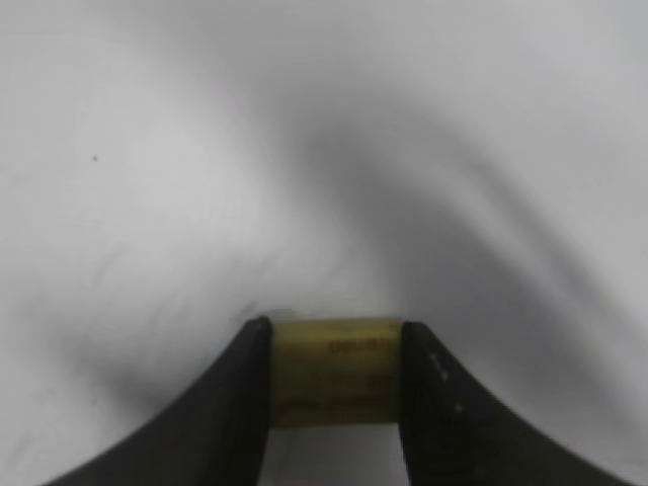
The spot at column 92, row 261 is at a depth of 0.12 m.
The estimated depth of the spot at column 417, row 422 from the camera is 0.10 m.
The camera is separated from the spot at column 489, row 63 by 0.12 m.
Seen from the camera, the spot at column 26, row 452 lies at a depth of 0.13 m.
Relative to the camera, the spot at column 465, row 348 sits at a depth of 0.13 m.
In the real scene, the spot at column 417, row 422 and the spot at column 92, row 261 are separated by 0.09 m, point to point.
